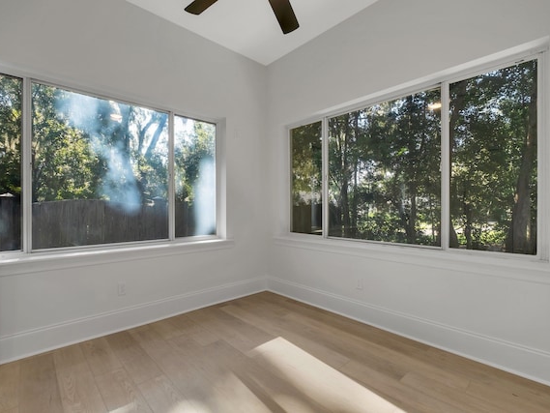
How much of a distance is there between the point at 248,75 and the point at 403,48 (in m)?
1.96

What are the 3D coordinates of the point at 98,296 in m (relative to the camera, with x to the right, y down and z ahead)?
(-1.63, 0.83, 2.52)

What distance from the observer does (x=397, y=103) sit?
2812 millimetres

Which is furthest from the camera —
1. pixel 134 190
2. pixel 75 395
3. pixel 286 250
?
pixel 286 250

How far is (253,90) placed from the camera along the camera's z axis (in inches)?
151

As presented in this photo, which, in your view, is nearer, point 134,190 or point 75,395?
point 75,395

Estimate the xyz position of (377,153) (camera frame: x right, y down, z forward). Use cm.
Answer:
(106, -55, 296)

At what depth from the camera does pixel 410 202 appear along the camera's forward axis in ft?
9.00

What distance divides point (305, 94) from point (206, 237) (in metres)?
2.16

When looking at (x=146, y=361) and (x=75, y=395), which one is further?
(x=146, y=361)

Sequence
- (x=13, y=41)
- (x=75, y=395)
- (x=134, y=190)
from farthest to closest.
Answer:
(x=134, y=190), (x=13, y=41), (x=75, y=395)

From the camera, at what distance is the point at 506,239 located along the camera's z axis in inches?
87.6

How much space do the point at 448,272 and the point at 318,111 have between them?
84.1 inches

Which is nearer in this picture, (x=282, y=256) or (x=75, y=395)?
(x=75, y=395)

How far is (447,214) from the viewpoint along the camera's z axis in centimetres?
251

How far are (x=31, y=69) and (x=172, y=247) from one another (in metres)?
1.95

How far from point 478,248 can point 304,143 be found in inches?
87.0

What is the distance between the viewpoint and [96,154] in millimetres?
2634

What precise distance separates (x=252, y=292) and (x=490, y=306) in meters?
2.55

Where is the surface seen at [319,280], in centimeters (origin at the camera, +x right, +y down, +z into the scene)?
(52, 88, 336)

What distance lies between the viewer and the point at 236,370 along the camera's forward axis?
203 centimetres

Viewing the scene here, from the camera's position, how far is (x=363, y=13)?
9.45 ft

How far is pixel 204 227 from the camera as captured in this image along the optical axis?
3529 mm
